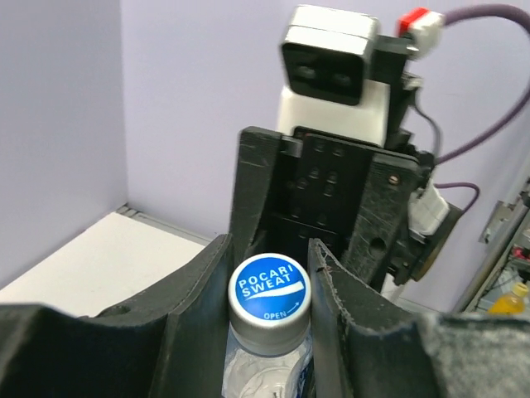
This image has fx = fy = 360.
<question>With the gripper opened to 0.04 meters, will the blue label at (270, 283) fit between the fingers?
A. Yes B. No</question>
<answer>A.</answer>
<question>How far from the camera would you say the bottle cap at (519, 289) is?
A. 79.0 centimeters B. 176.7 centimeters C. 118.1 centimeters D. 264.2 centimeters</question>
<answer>A.</answer>
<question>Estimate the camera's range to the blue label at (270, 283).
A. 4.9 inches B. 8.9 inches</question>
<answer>A.</answer>
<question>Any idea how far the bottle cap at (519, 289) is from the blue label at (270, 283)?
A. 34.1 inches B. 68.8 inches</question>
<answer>A.</answer>
